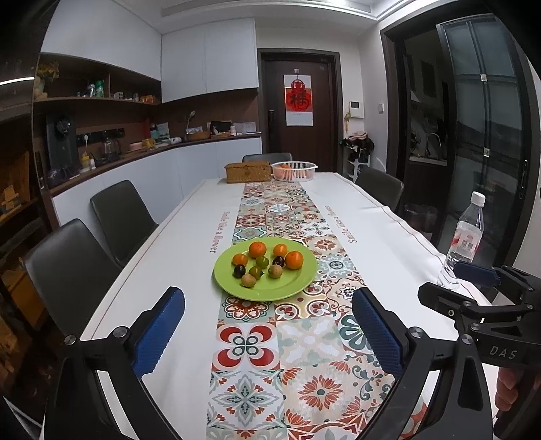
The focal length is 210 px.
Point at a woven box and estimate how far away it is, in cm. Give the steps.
Pixel: (245, 171)
Endpoints: (226, 173), (270, 170)
Size in the image = √((270 - 226)² + (173 - 170)²) = 44 px
Physical size ≈ 25.2 cm
Depth = focal length · physical size / size in the image = 210 · 25.2 / 44 = 120.3 cm
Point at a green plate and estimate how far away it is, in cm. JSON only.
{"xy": [267, 289], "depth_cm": 38.9}
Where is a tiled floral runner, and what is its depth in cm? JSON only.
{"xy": [297, 370], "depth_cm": 24.1}
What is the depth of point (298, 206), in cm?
77.5
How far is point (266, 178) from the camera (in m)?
1.14
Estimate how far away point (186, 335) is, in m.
0.30
